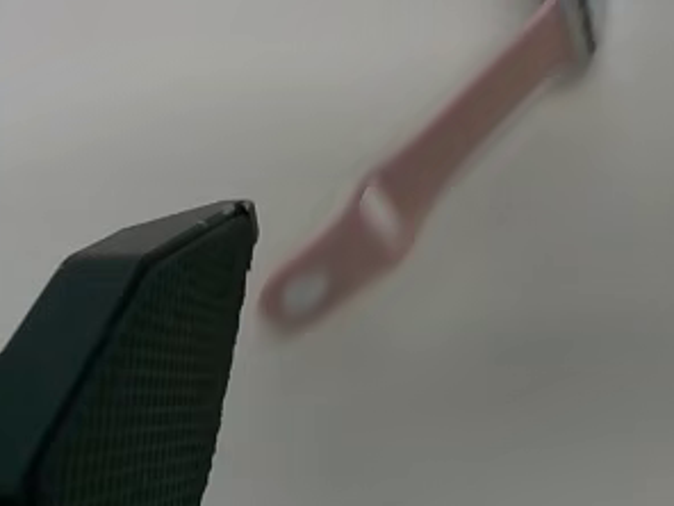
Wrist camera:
Input: How much distance separates the camera from point (376,276)?
Output: approx. 19.1 cm
Input: How much distance separates the camera from point (319,286)?
Output: approx. 19.1 cm
Input: How much distance separates the camera from point (502,96)?
Output: approx. 20.2 cm
Input: How much distance separates the camera from point (385,260)?
Output: approx. 19.2 cm
Input: How much distance separates the camera from point (399,160)?
Output: approx. 19.9 cm
Input: How much distance separates the camera from point (522,112)?
Output: approx. 20.2 cm
Input: Give the depth of point (454,242) relative to the camera.
Output: approx. 19.2 cm
